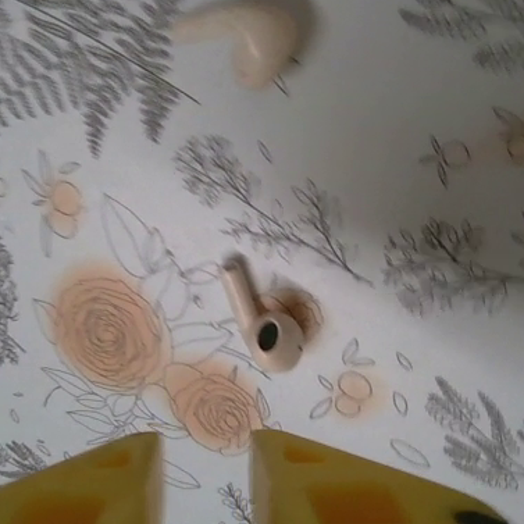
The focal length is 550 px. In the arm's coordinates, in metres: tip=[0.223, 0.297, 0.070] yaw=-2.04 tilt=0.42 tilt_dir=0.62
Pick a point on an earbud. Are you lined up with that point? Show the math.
Earbud: pixel (273, 335)
Going straight down, the gripper lands at: (271, 351)
Error right in the image: about 0.000 m
Error up in the image: about 0.004 m
Image right, in the arm's axes = (cos(yaw), sin(yaw)) = (cos(-2.04), sin(-2.04)) = (-0.452, -0.892)
Image up, in the arm's axes = (-sin(yaw), cos(yaw)) = (0.892, -0.452)
Move = error right * image right + error up * image up = 0.000 * (-0.452, -0.892) + 0.004 * (0.892, -0.452) = (0.004, -0.002) m
Target = tip + move = (0.223, 0.297) + (0.004, -0.002) = (0.227, 0.295) m
Distance to move = sqrt(0.004^2 + (-0.002)^2) = 0.004 m
Lined up (within 0.02 m)? 0.004 < 0.02, so yes
